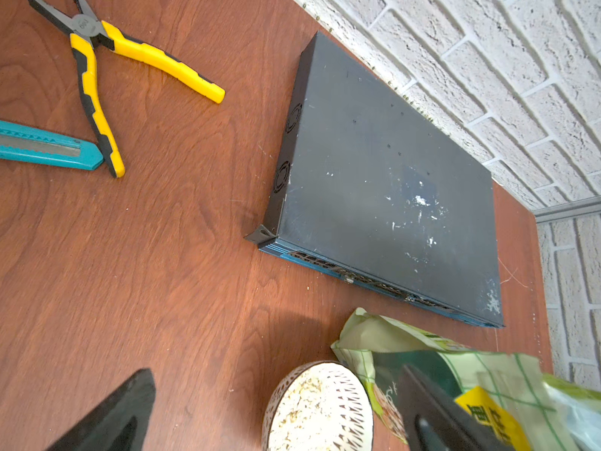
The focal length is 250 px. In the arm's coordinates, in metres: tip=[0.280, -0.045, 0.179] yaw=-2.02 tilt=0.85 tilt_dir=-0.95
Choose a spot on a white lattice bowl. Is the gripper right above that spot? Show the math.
White lattice bowl: at (319, 415)
Spot straight below the gripper: (192, 332)
Offset right in the image ≈ 0.120 m
Offset up in the image ≈ -0.076 m
Image right, in the arm's axes = (cos(yaw), sin(yaw)) = (cos(-2.02), sin(-2.02)) = (-0.434, -0.901)
Image up, in the arm's axes = (-sin(yaw), cos(yaw)) = (0.901, -0.434)
Move = offset right × image right + offset up × image up = 0.120 × (-0.434, -0.901) + (-0.076) × (0.901, -0.434) = (-0.121, -0.075) m
Goal = tip + move = (0.280, -0.045) + (-0.121, -0.075) = (0.159, -0.120) m
Distance to move = √((-0.121)² + (-0.075)²) = 0.142 m
Lined up (within 0.02 m)? 0.142 ≥ 0.02, so no
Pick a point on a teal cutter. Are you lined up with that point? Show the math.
Teal cutter: at (28, 142)
Spot straight below the gripper: (192, 332)
Offset right in the image ≈ -0.138 m
Offset up in the image ≈ 0.142 m
Image right, in the arm's axes = (cos(yaw), sin(yaw)) = (cos(-2.02), sin(-2.02)) = (-0.434, -0.901)
Image up, in the arm's axes = (-sin(yaw), cos(yaw)) = (0.901, -0.434)
Move = offset right × image right + offset up × image up = -0.138 × (-0.434, -0.901) + 0.142 × (0.901, -0.434) = (0.188, 0.063) m
Goal = tip + move = (0.280, -0.045) + (0.188, 0.063) = (0.468, 0.018) m
Distance to move = √(0.188² + 0.063²) = 0.198 m
Lined up (within 0.02 m)? 0.198 ≥ 0.02, so no
